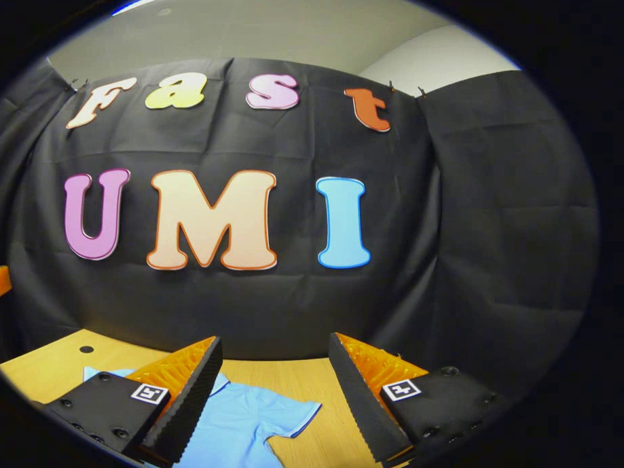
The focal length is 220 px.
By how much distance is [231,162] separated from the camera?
1.846 ft

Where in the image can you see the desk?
(45, 365)

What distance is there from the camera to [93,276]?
0.366m

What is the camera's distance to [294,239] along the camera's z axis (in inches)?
23.10

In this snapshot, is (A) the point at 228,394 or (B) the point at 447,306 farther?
(B) the point at 447,306

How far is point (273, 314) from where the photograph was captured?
546mm

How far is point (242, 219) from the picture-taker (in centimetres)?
54.5

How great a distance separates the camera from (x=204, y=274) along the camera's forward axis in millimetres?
496

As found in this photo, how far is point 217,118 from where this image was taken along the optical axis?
1.862ft

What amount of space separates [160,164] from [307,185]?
439 mm

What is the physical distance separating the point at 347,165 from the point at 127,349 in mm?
988

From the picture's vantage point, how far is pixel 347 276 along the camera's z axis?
2.030ft

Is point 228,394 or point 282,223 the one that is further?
point 282,223

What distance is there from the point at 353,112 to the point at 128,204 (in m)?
0.883

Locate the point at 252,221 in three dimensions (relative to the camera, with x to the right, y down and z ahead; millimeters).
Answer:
(-154, -39, 554)

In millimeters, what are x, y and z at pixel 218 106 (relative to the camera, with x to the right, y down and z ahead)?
(-295, -503, 571)

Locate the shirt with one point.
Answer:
(235, 425)

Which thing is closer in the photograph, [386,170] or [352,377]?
[352,377]

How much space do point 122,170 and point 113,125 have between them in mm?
245
